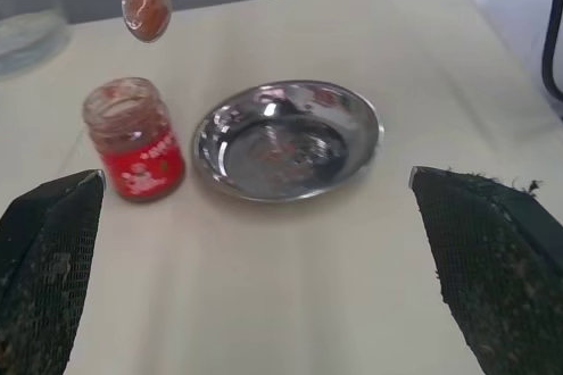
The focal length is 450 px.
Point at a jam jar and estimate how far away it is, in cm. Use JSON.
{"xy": [124, 111], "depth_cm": 29.8}
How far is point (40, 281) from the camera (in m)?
0.066
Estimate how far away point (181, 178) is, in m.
0.341
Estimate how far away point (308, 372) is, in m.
0.222
